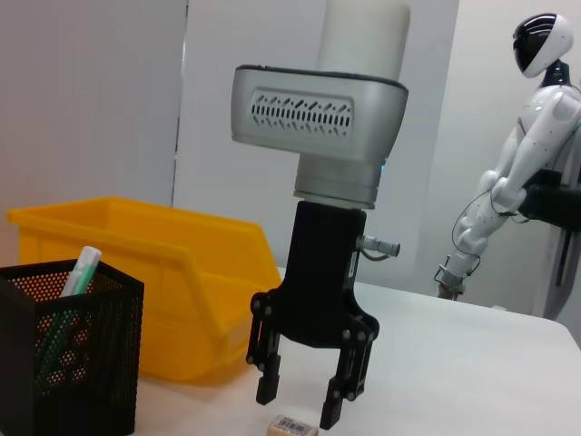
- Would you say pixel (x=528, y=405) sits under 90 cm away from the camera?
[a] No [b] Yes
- b
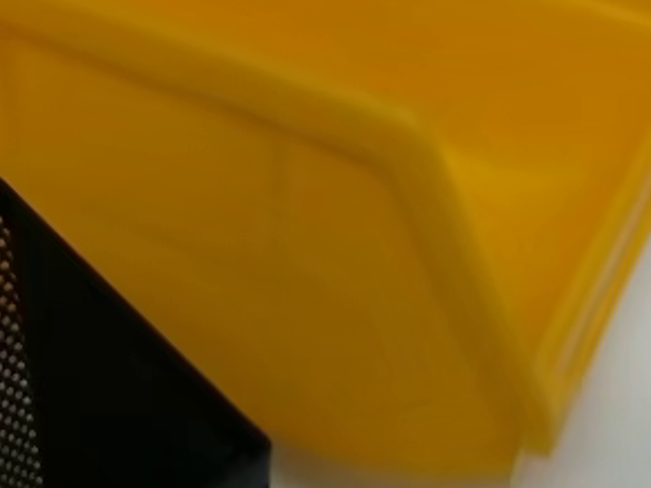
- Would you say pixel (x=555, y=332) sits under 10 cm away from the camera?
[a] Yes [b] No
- b
